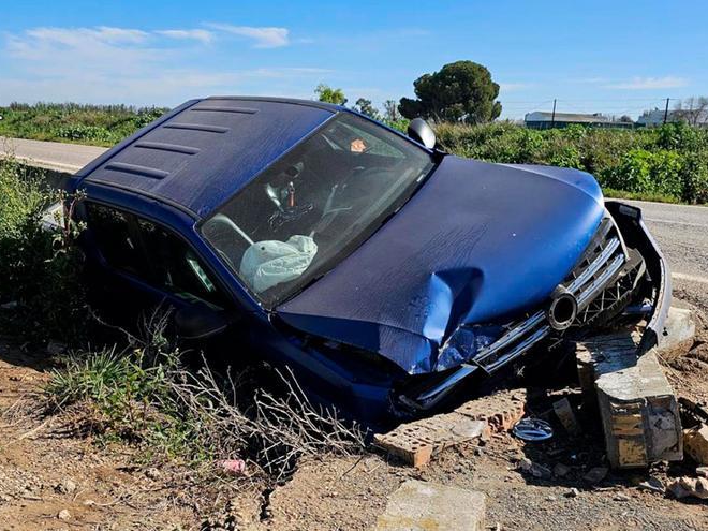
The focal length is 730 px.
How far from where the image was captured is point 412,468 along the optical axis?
290cm

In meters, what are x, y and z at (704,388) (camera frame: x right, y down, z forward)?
(1.81, 0.64, 3.85)

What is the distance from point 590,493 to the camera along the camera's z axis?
2830 millimetres

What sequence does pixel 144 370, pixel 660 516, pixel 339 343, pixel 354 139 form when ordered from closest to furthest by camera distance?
pixel 660 516 < pixel 339 343 < pixel 144 370 < pixel 354 139

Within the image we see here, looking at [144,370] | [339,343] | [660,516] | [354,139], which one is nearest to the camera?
[660,516]

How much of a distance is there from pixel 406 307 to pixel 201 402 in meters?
1.23

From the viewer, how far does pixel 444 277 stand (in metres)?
3.31

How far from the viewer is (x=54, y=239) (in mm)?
4955

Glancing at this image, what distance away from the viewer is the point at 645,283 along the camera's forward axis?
3.90 metres

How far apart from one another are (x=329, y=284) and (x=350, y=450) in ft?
2.64

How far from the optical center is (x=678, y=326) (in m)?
4.26

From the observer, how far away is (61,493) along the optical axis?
3116 millimetres

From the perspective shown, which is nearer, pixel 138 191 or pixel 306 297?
pixel 306 297

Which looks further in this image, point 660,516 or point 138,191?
point 138,191

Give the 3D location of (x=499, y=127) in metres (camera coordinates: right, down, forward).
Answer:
(4.31, -4.11, 21.92)

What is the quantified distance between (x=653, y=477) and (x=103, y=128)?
35.1m

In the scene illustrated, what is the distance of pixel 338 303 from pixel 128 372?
1.36m

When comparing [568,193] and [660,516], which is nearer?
[660,516]

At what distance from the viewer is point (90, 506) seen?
3.01m

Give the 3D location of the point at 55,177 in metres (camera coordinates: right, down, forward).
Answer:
(-3.83, -1.13, 9.26)

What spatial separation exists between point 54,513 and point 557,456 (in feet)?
6.89

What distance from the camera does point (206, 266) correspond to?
377cm

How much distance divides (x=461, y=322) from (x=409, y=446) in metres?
0.58
